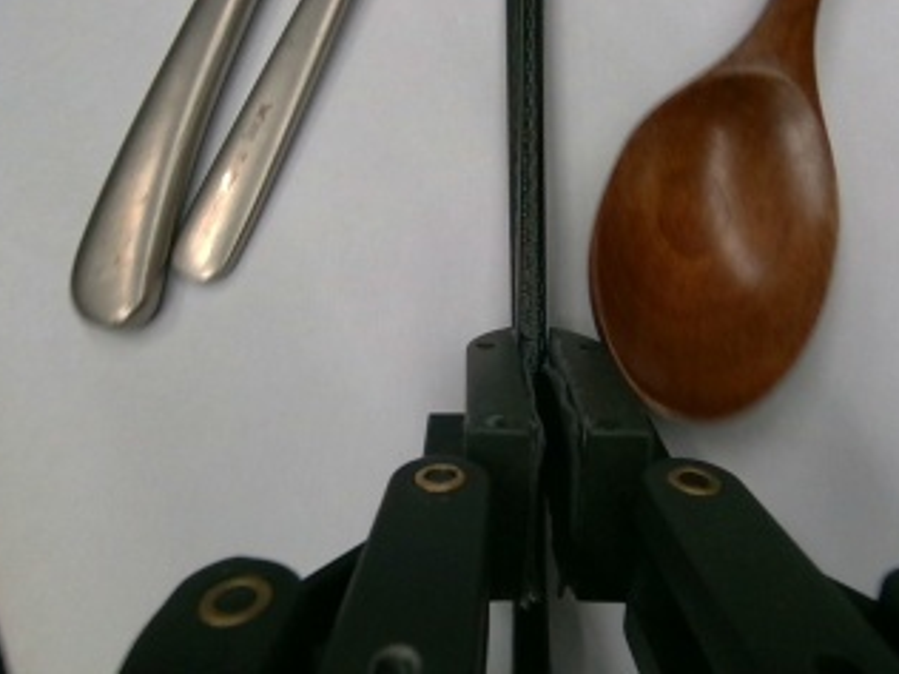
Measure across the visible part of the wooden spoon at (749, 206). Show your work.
Real span ≈ 3.9 cm
Edge pixels: (601, 206), (837, 206)
Span in the image = 837 − 601 = 236 px
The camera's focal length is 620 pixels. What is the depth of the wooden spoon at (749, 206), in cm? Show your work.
Distance from the camera = focal length × real span ÷ span in the image = 620 × 3.9 ÷ 236 = 10.2 cm
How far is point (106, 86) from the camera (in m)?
0.134
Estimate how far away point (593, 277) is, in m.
0.102
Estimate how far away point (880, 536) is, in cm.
10.0
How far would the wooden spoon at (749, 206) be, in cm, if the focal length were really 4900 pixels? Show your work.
Distance from the camera = focal length × real span ÷ span in the image = 4900 × 3.9 ÷ 236 = 81.0 cm
